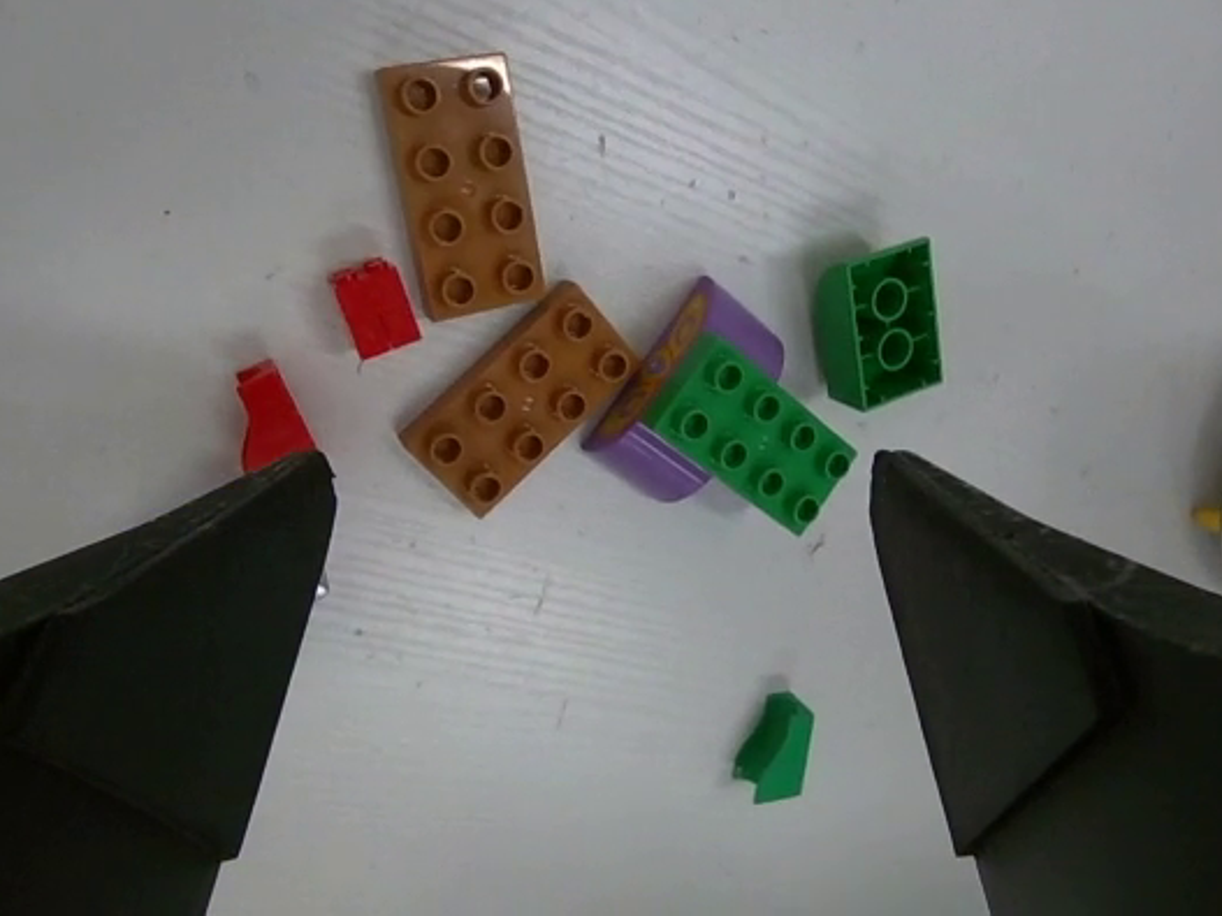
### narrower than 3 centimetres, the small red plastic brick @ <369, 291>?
yep

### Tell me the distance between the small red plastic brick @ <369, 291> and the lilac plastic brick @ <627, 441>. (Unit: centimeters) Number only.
8.1

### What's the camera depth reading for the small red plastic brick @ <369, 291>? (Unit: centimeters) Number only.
21.9

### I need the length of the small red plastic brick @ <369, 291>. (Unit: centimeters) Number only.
2.2

